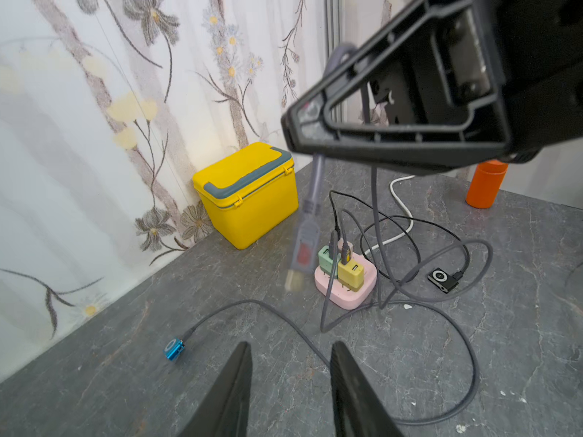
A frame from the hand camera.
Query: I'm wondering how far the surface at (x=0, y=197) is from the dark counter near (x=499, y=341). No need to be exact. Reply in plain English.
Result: approx 81 cm
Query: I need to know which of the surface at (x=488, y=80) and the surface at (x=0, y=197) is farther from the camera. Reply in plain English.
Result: Farther: the surface at (x=0, y=197)
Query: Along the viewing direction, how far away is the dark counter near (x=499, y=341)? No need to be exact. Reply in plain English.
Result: Roughly 38 cm from the viewpoint.
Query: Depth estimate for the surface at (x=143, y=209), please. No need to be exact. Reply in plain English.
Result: 56 cm or so.
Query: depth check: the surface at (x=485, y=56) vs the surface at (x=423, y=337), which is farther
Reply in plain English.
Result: I think the surface at (x=423, y=337).
